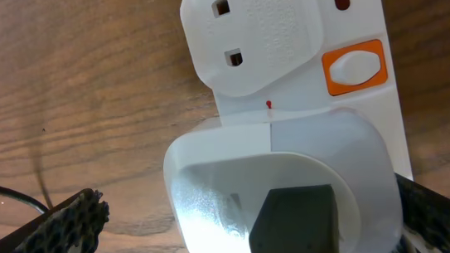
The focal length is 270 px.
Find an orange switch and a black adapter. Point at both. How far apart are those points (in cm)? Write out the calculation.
Orange switch: pixel (353, 69), depth ≈ 9.3 cm
Black adapter: pixel (293, 218), depth ≈ 5.6 cm
Offset in the image plane ≈ 4.7 cm
Depth offset = 9.3 - 5.6 = 3.7 cm
Straight-line distance = √(offset in the image plane² + depth offset²) = √(4.7² + 3.7²) = 6.0 cm
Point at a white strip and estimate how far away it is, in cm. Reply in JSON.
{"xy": [360, 19], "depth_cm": 9.0}
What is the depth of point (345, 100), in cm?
9.5
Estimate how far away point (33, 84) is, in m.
0.169
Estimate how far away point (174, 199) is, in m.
0.087
